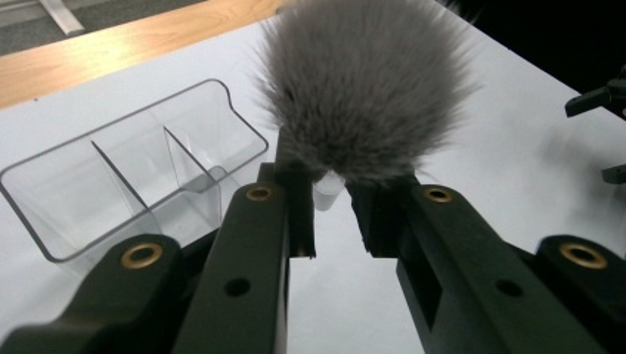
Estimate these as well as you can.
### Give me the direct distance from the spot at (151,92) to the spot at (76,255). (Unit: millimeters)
Somewhere around 236 millimeters.

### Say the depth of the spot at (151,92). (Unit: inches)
13.0 inches or so.

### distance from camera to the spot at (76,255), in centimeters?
I'd estimate 13.8 centimeters.

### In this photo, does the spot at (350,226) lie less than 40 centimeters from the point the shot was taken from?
yep

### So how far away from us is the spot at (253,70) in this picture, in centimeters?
Around 37.6 centimeters.

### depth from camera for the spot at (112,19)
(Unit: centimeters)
Close to 135.0 centimeters.

